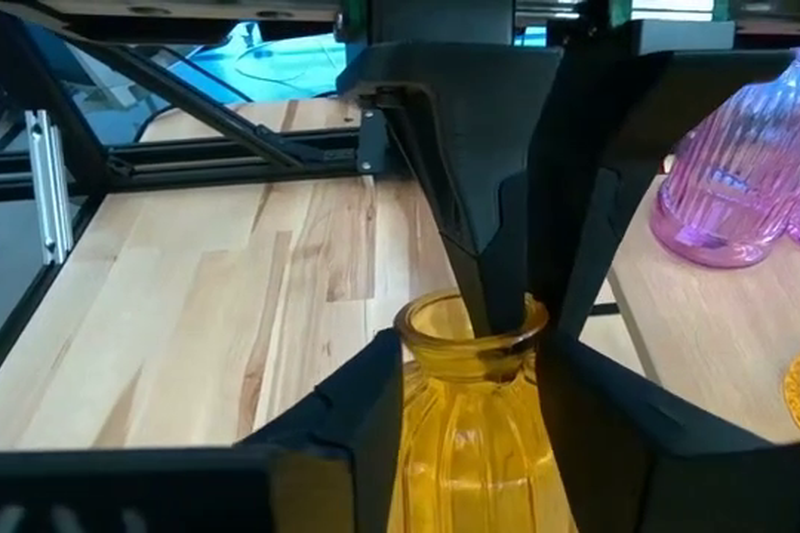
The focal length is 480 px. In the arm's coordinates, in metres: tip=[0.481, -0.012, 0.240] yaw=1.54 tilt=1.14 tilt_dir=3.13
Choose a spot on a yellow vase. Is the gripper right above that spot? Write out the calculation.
Yellow vase: pixel (479, 486)
Spot straight below the gripper: (478, 349)
Offset right in the picture ≈ -0.002 m
Offset up in the picture ≈ -0.028 m
Picture right, in the arm's axes = (cos(yaw), sin(yaw)) = (cos(1.54), sin(1.54)) = (0.031, 1.000)
Picture up, in the arm's axes = (-sin(yaw), cos(yaw)) = (-1.000, 0.031)
Move = offset right * picture right + offset up * picture up = -0.002 * (0.031, 1.000) + (-0.028) * (-1.000, 0.031) = (0.028, -0.003) m
Target = tip + move = (0.481, -0.012) + (0.028, -0.003) = (0.509, -0.015) m
Distance to move = sqrt(0.028^2 + (-0.003)^2) = 0.028 m
Lined up (within 0.02 m)? 0.028 >= 0.02, so no
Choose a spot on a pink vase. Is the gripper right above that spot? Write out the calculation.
Pink vase: pixel (756, 148)
Spot straight below the gripper: (478, 349)
Offset right in the picture ≈ 0.128 m
Offset up in the picture ≈ 0.119 m
Picture right, in the arm's axes = (cos(yaw), sin(yaw)) = (cos(1.54), sin(1.54)) = (0.031, 1.000)
Picture up, in the arm's axes = (-sin(yaw), cos(yaw)) = (-1.000, 0.031)
Move = offset right * picture right + offset up * picture up = 0.128 * (0.031, 1.000) + 0.119 * (-1.000, 0.031) = (-0.115, 0.132) m
Target = tip + move = (0.481, -0.012) + (-0.115, 0.132) = (0.366, 0.120) m
Distance to move = sqrt((-0.115)^2 + 0.132^2) = 0.175 m
Lined up (within 0.02 m)? 0.175 >= 0.02, so no
